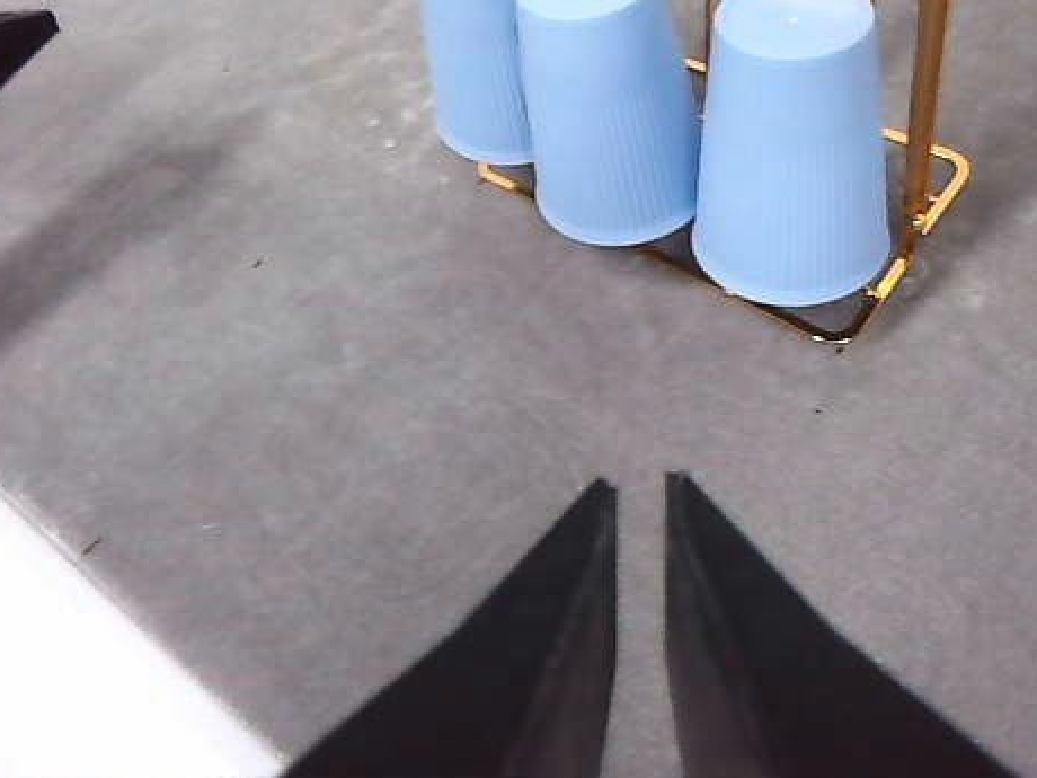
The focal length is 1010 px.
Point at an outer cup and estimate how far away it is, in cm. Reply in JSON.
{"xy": [790, 231], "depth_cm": 37.1}
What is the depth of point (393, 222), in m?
0.53
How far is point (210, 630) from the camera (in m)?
0.40
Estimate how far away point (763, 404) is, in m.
0.43
